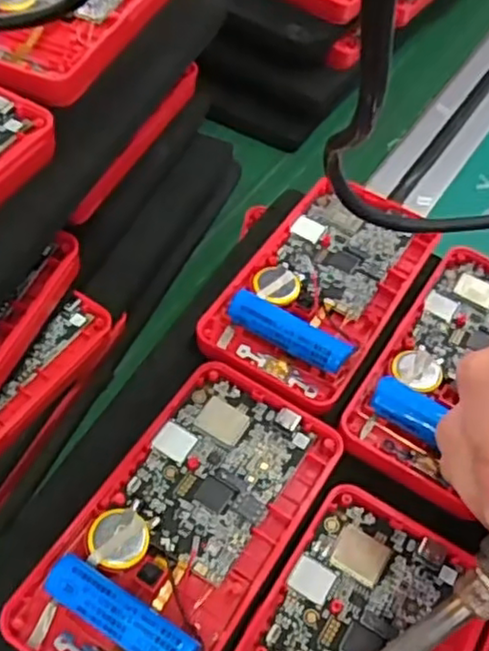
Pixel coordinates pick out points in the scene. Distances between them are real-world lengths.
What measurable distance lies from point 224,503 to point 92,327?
0.318 feet

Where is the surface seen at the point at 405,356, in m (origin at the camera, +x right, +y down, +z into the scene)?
(0.064, 0.013, 0.269)

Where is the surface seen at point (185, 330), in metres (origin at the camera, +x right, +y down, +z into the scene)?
(-0.024, 0.003, 0.276)

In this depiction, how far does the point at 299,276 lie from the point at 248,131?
16.9 cm

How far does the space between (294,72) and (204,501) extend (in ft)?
0.937

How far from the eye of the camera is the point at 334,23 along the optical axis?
398 mm

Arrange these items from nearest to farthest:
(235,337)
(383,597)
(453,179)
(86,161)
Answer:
(383,597)
(86,161)
(235,337)
(453,179)

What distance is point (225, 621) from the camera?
0.199m

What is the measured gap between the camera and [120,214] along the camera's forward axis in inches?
12.21

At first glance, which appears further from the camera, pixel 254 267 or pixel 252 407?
pixel 254 267

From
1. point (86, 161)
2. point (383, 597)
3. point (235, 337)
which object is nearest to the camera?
point (383, 597)

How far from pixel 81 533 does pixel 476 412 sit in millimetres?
127

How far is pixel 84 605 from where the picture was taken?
0.189 meters

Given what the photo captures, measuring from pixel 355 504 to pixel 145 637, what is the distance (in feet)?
0.278

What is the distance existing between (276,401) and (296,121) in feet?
0.747

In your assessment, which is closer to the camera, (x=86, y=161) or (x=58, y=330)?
(x=86, y=161)

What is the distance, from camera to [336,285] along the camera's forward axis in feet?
0.953

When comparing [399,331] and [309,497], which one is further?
[399,331]

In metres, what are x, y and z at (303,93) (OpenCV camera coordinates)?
(0.034, -0.137, 0.417)

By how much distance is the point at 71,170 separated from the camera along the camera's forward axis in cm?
23.6

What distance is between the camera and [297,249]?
0.985 feet

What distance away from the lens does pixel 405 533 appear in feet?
0.736

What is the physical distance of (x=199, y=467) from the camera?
230 mm
